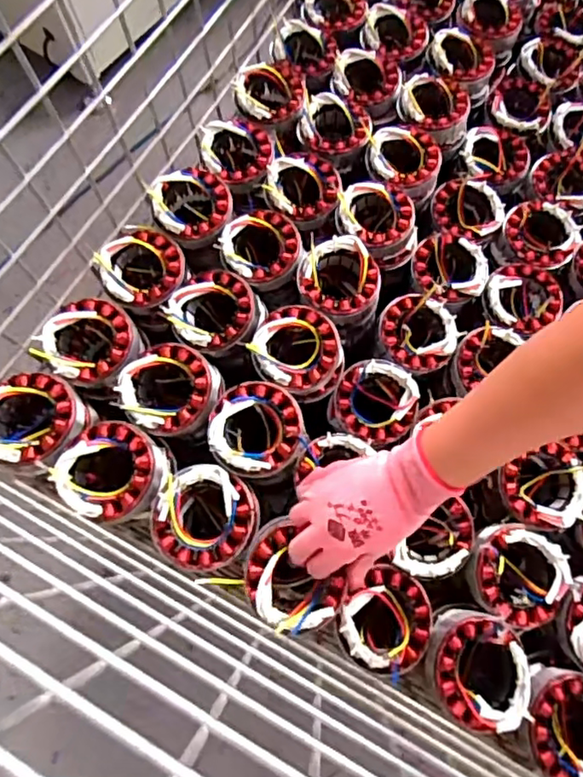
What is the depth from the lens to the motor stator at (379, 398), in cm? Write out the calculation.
Edges: (333, 387), (413, 426)
Actual size across the view ~ 9.5 cm
Apparent size = sqrt((413 - 333)**2 + (426 - 387)**2) = 89 px
Focal length ~ 580 px
Distance from the camera = focal length * actual size / apparent size = 580 * 9.5 / 89 = 61.9 cm
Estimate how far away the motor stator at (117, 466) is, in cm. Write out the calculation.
Edges: (144, 433), (77, 515)
Actual size across the view ~ 9.5 cm
Apparent size = sqrt((144 - 77)**2 + (515 - 433)**2) = 106 px
Distance from the camera = focal length * actual size / apparent size = 580 * 9.5 / 106 = 52.0 cm
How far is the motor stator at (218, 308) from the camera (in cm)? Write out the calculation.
Edges: (179, 340), (251, 287)
Actual size across the view ~ 9.3 cm
Apparent size = sqrt((251 - 179)**2 + (340 - 287)**2) = 89 px
Distance from the camera = focal length * actual size / apparent size = 580 * 9.3 / 89 = 60.6 cm
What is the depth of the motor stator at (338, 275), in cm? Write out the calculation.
Edges: (340, 234), (340, 326)
Actual size across the view ~ 9.9 cm
Apparent size = 326 - 234 = 92 px
Distance from the camera = focal length * actual size / apparent size = 580 * 9.9 / 92 = 62.4 cm
